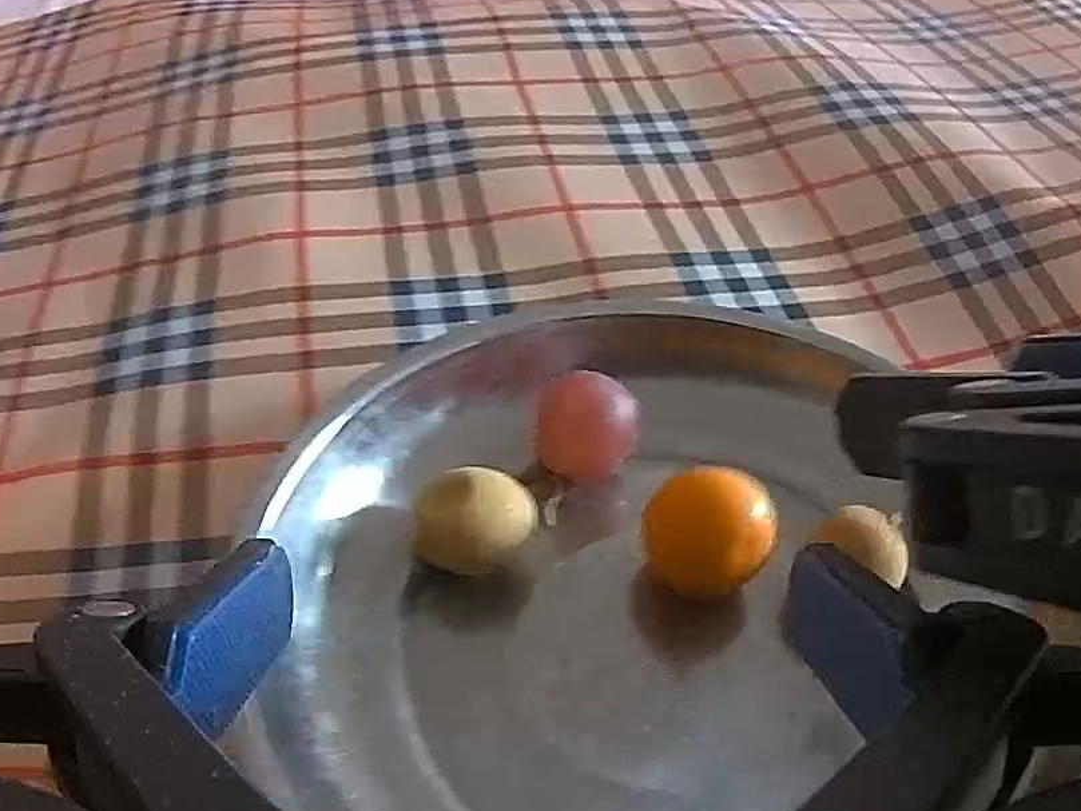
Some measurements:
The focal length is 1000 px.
To shift a zoomed-in viewing window from the yellow-green fruit at [476, 519] over to the small orange at [714, 519], would the window move right or left? Answer: Right
Approaching the small orange at [714, 519] to sweep it apart from the yellow-green fruit at [476, 519]: come at it from the right or left, in camera terms? Answer: Left
